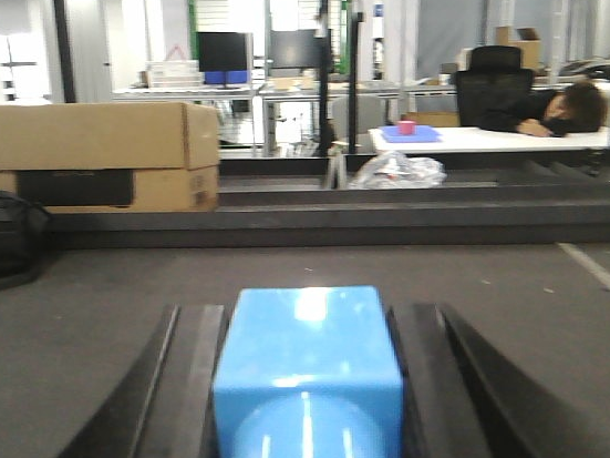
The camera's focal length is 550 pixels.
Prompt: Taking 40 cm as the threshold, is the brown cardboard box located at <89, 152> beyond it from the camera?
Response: Yes

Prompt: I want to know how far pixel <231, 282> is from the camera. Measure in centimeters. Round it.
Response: Roughly 93 cm

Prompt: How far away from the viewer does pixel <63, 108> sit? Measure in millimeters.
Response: Roughly 1038 mm

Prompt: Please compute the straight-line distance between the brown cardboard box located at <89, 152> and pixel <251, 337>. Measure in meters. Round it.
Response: Roughly 1.06 m

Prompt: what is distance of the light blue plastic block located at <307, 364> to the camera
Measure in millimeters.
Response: Roughly 86 mm

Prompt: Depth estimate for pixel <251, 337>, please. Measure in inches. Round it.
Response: Roughly 4 in

